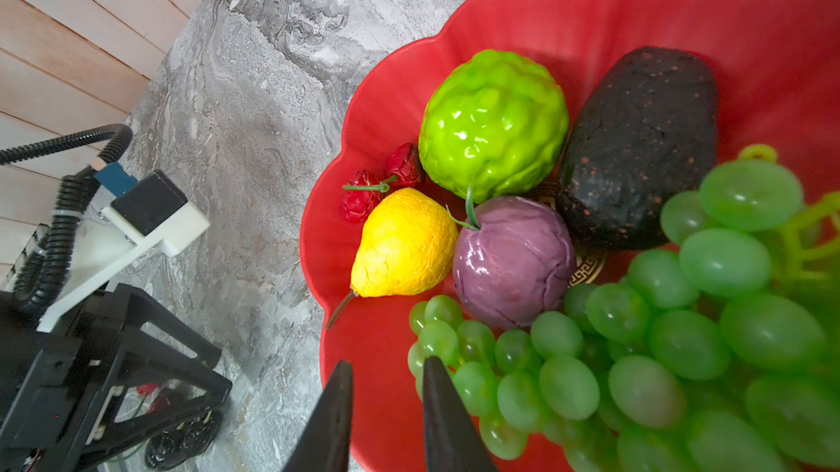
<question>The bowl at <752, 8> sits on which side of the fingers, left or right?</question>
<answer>right</answer>
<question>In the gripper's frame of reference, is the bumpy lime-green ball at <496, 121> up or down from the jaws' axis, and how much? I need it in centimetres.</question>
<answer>5.3 up</answer>
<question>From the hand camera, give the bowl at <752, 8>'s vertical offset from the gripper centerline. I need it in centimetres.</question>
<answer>9.2 up</answer>
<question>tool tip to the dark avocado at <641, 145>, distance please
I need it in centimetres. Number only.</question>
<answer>12.2</answer>
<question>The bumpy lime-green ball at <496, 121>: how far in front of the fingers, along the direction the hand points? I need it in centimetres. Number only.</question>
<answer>6.9</answer>
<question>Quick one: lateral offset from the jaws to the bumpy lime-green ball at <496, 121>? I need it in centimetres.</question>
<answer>4.8 right</answer>
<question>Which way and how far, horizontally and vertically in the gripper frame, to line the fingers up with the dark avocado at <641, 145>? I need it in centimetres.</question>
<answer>9.9 right, 4.9 up</answer>
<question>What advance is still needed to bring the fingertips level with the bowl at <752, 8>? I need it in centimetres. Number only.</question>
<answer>8.4</answer>
